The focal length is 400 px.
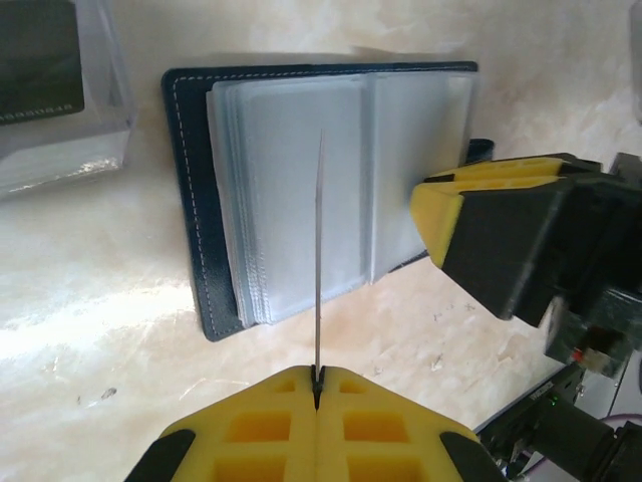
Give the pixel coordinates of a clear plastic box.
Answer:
(50, 90)

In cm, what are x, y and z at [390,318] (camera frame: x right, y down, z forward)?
(4.5, 4.4, 23.4)

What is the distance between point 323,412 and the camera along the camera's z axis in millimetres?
70

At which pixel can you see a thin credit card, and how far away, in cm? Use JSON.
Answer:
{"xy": [320, 251], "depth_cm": 17.1}

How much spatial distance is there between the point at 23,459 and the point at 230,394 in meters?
0.08

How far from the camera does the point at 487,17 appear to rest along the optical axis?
204 mm

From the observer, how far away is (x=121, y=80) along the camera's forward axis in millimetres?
120

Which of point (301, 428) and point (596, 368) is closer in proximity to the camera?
point (301, 428)

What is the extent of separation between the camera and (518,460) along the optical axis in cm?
43.4

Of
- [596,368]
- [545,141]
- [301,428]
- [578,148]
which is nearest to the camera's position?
[301,428]

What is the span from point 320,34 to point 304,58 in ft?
0.04

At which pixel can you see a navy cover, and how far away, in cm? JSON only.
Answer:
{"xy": [191, 201], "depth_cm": 14.1}

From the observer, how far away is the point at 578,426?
38.5cm

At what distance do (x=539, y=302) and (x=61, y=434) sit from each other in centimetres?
18.9

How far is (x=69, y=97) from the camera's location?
0.10 m

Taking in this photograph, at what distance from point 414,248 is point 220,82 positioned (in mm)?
129

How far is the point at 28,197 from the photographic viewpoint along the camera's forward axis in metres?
0.12

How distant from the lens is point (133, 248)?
13.8 centimetres

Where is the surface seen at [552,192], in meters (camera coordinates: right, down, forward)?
(0.085, -0.018, 0.139)

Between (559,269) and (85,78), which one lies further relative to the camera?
(559,269)
